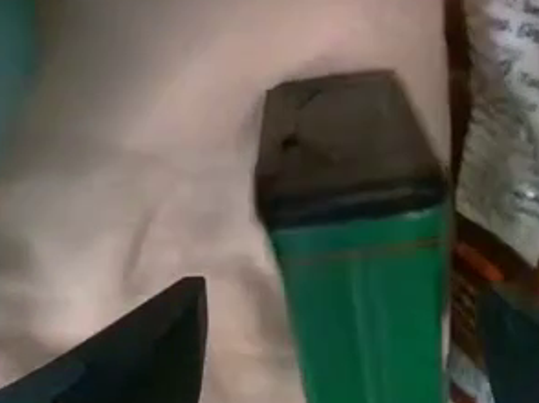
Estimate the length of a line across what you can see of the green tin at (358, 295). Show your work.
Physical span ≈ 2.6 cm
Endpoints: (286, 298), (448, 292)
Span in pixels = √((448 − 286)² + (298 − 292)²) = 162 px
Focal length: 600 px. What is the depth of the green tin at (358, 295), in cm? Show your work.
Depth = focal length × physical span / span in pixels = 600 × 2.6 / 162 = 9.6 cm
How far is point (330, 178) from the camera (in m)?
0.095
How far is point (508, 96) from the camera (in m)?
0.122
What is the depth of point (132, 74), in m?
0.139
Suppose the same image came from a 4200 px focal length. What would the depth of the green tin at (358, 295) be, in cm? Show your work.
Depth = focal length × physical span / span in pixels = 4200 × 2.6 / 162 = 67.4 cm
